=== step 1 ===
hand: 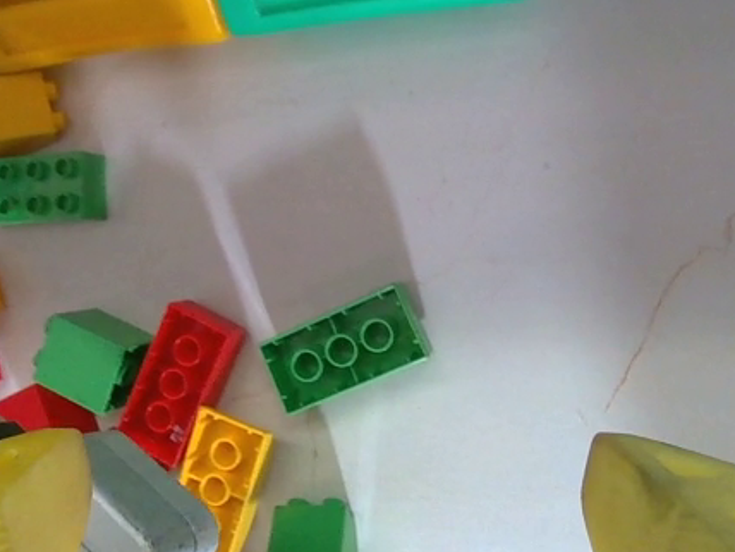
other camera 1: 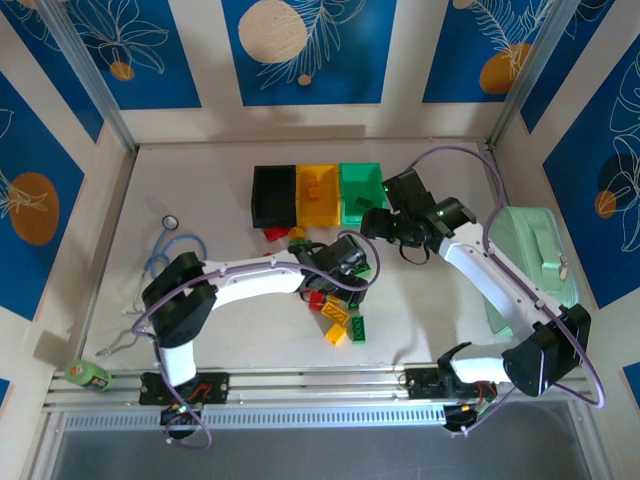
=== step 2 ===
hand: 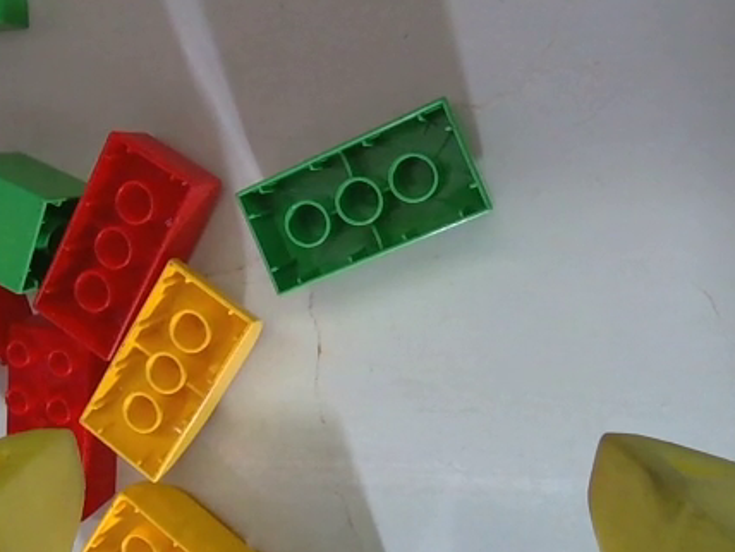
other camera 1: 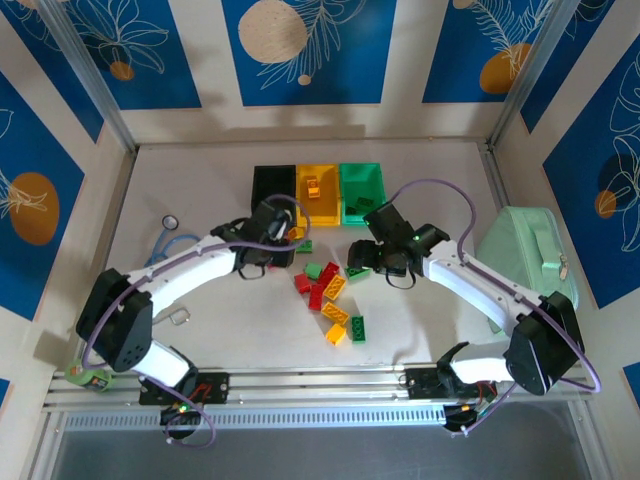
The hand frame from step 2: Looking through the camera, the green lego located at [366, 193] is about 18.5 cm away.
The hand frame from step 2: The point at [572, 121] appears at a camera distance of 18.6 cm.
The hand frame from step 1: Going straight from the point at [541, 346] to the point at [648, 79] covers 11.3 cm.
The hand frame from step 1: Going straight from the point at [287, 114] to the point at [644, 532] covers 24.7 cm.
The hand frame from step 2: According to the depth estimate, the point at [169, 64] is 20.8 cm from the camera.
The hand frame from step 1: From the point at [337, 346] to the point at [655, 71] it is 16.6 cm.
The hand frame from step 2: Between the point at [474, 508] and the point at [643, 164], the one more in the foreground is the point at [643, 164].
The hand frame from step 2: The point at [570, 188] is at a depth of 18.9 cm.
